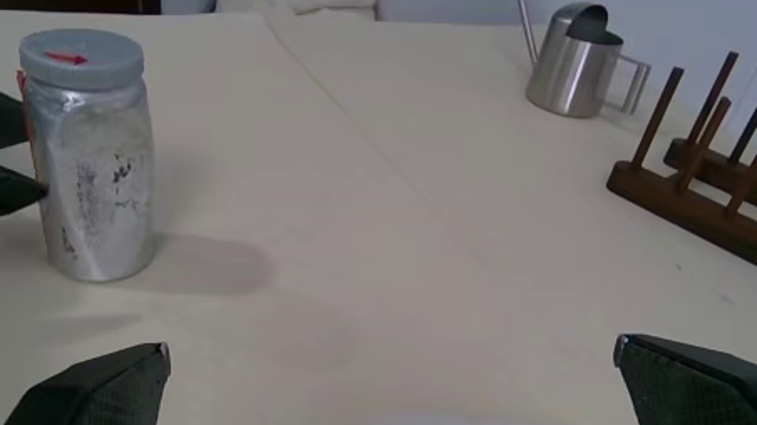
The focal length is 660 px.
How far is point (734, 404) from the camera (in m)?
0.075
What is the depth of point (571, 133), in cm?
57.4
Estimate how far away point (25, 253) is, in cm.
33.6
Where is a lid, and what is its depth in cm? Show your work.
Position in the image: (67, 59)
Edges: (20, 59), (143, 59)
Size in pixels = 143 - 20 = 123 px
Real size ≈ 4.8 cm
Depth = focal length * real size / size in pixels = 660 * 4.8 / 123 = 25.8 cm
